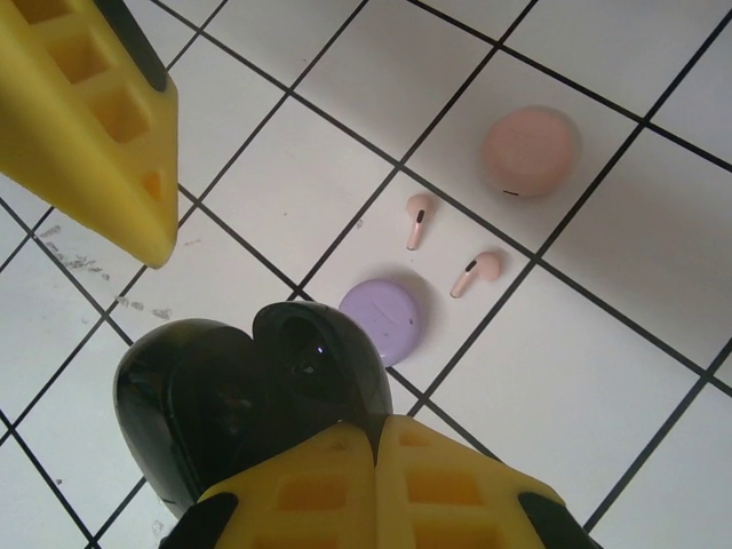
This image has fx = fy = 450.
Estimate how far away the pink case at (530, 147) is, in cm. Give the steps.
Actual size ≈ 5.2 cm
Edges: (530, 106), (530, 198)
Size in the image = 198 - 106 = 92 px
Distance = focal length × actual size / size in the image = 450 × 5.2 / 92 = 25.4 cm
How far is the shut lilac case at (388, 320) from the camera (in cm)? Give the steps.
Actual size ≈ 4.7 cm
Edges: (359, 283), (412, 349)
Size in the image = √((412 - 359)² + (349 - 283)²) = 85 px
Distance = focal length × actual size / size in the image = 450 × 4.7 / 85 = 24.9 cm
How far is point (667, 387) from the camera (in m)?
0.225
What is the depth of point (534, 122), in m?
0.250
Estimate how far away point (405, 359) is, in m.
0.257
